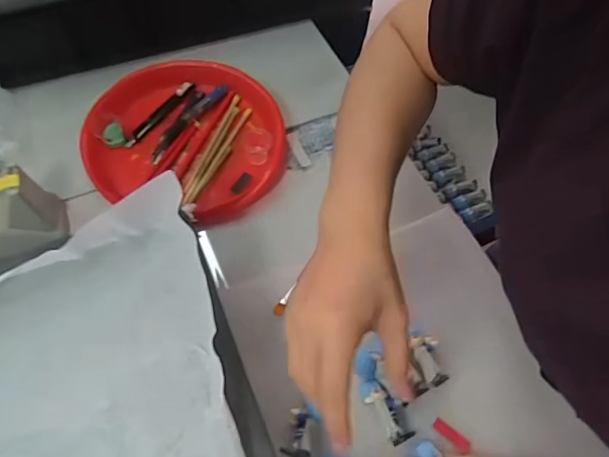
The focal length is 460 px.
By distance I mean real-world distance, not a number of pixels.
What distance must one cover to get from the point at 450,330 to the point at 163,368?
299 mm

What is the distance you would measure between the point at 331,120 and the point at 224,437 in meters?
0.460

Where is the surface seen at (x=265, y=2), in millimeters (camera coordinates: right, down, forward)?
(-61, -346, 706)

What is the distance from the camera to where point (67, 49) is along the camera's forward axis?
25.15 inches

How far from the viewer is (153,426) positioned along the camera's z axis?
0.335 m

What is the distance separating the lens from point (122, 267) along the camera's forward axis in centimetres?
40.0

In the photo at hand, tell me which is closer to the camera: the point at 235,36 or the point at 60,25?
the point at 60,25

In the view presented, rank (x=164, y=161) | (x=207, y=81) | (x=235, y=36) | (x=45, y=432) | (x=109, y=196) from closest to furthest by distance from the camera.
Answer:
(x=45, y=432) → (x=109, y=196) → (x=164, y=161) → (x=207, y=81) → (x=235, y=36)

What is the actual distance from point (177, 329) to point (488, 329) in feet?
1.039

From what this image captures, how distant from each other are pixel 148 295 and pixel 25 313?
0.116m

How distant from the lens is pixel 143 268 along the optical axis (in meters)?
0.397

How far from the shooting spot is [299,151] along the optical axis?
62.4 cm

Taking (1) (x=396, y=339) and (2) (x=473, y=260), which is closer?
(1) (x=396, y=339)

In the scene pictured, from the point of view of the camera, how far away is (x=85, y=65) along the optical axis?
67.2 centimetres

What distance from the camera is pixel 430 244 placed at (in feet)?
1.840

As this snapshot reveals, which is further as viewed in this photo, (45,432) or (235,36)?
(235,36)

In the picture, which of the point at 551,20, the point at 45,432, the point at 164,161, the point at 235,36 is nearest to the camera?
the point at 551,20

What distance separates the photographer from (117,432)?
0.337 m

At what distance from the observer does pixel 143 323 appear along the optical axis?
0.375m

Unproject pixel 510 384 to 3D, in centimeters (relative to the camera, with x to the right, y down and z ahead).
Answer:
(20.0, 15.2, 46.5)

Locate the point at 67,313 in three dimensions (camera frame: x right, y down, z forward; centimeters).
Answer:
(-20.5, 7.3, 38.5)

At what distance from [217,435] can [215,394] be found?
0.090ft

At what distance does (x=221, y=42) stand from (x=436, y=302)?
52.4 centimetres
